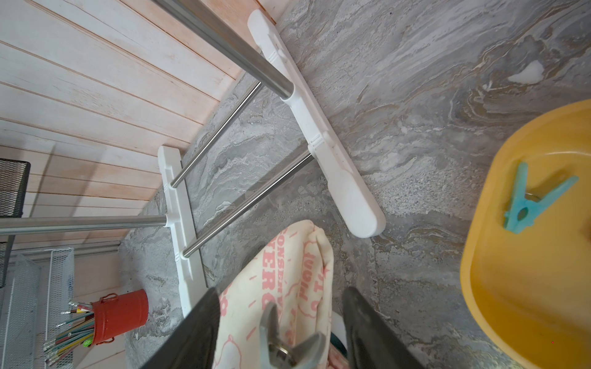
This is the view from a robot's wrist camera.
Is the camera more than 1000 mm away from the spot at pixel (216,65)? (Y/N) Answer: N
Okay, how far behind the spot at pixel (452,322) does the spot at pixel (202,159) sit? Roughly is fine. Answer: 287 mm
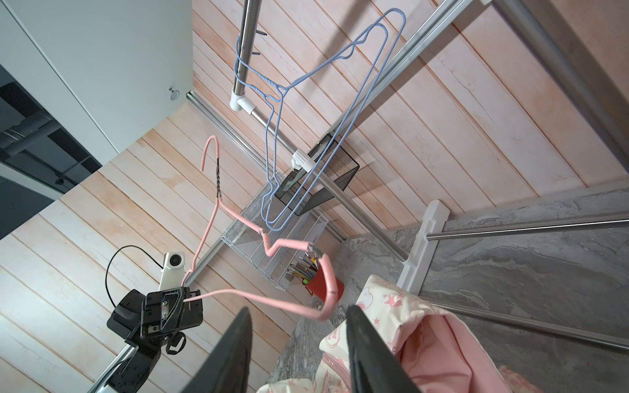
Is the camera more than 780 mm away from the spot at pixel (522,251)? (Y/N) Answer: N
Okay, how far behind the spot at pixel (123,365) does the spot at pixel (66,284) sit? Roughly is fine. Answer: 300 mm
